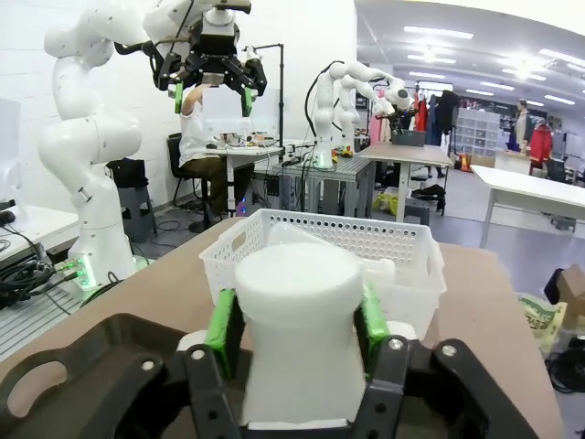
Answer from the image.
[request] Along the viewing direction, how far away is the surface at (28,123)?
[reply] It's roughly 184.8cm from the lens.
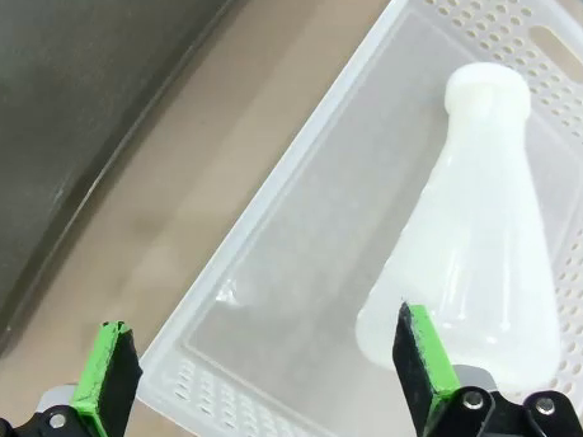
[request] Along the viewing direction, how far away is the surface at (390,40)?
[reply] It's roughly 27.6cm from the lens.
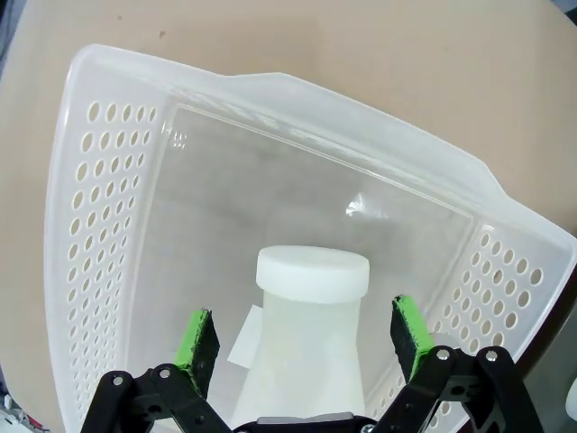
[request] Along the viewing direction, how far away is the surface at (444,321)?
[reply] It's roughly 17.2cm from the lens.
